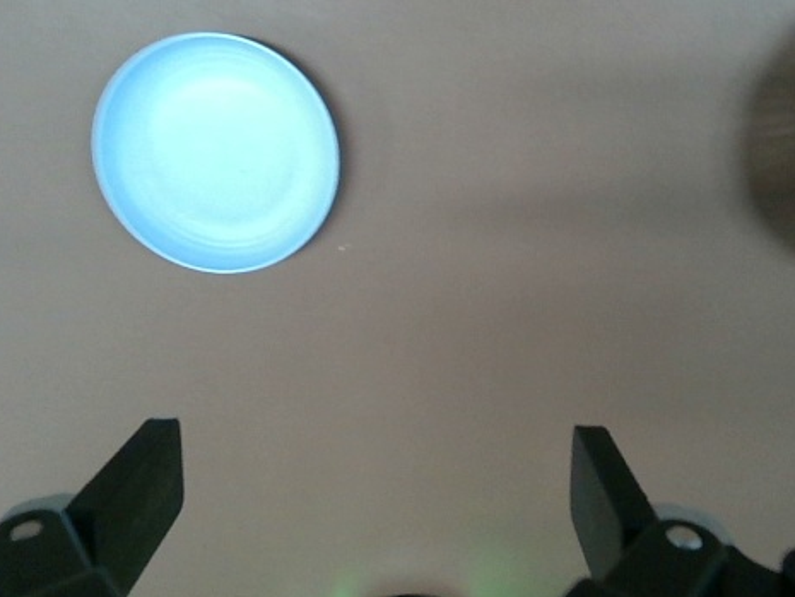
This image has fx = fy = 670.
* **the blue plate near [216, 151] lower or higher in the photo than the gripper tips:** Higher
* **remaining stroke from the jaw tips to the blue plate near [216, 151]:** 15.8 in
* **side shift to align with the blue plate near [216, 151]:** Left by 6.3 in
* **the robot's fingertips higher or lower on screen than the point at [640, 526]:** Higher
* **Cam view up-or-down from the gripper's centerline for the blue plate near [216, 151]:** Up
